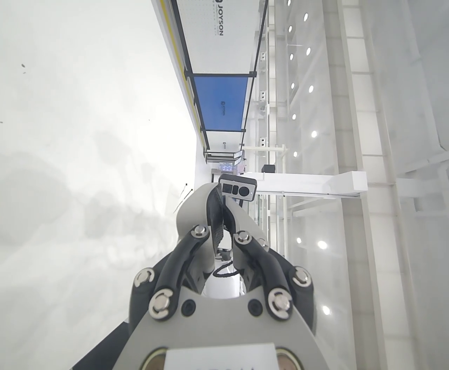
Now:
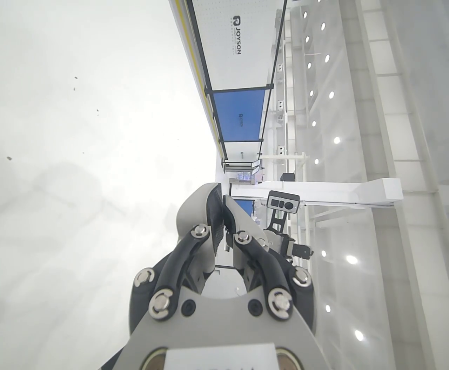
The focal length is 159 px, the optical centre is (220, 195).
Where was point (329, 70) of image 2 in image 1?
[310, 63]
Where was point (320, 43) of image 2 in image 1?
[302, 34]
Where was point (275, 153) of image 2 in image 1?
[257, 144]
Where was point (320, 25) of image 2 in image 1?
[303, 15]
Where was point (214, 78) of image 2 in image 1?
[194, 60]
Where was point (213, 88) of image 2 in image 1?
[193, 71]
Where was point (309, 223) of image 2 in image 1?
[287, 213]
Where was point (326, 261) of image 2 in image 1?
[300, 247]
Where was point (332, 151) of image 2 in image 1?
[309, 145]
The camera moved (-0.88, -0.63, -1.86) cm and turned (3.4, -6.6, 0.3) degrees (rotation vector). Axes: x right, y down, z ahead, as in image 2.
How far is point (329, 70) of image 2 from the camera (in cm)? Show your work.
Same point in image 1: (310, 63)
Lens distortion: small
With the camera's turn undone = (310, 63) rotated by (-3.4, 6.6, -0.3) degrees = (330, 69)
Parallax in x = 330 - 329 = 1 px, too small to triangulate
Estimated depth: about 390.5 cm
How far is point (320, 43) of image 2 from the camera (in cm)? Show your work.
Same point in image 1: (302, 34)
Lens distortion: too large to triangulate
Estimated depth: about 418.7 cm
